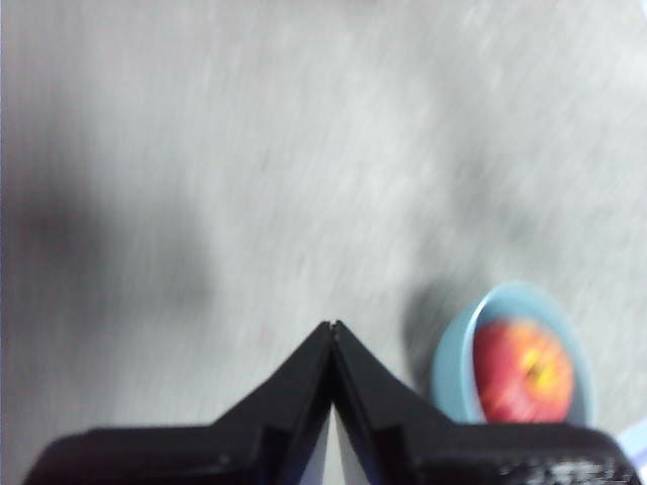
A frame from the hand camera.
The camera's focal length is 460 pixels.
how far away is point x=366, y=212 from the camera in this shot
Answer in centimetres.

About 34.6 cm.

how far away is point x=207, y=20 from the camera in this shot
Answer in centimetres.

About 32.5 cm.

how far away is point x=519, y=134 from the camera in this shot
Answer in centimetres.

About 49.2 cm.

how far away is point x=123, y=90 from the camera in this shot
Answer in centimetres.

About 27.7 cm.

